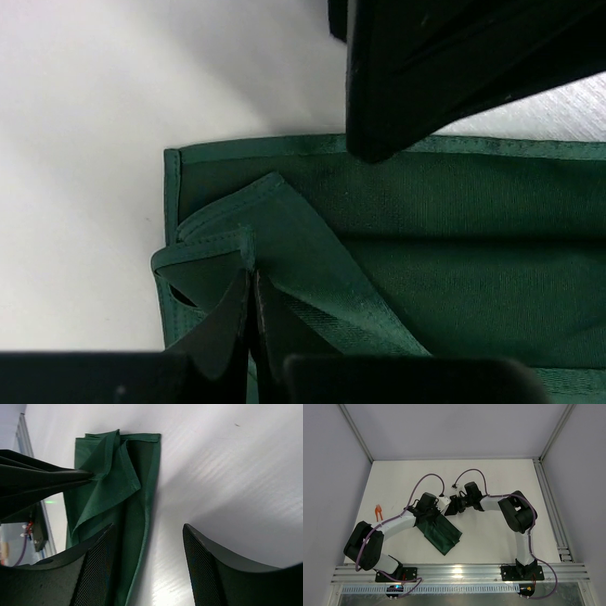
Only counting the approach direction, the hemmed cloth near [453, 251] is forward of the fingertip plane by 17 millimetres.
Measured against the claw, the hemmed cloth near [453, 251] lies right.
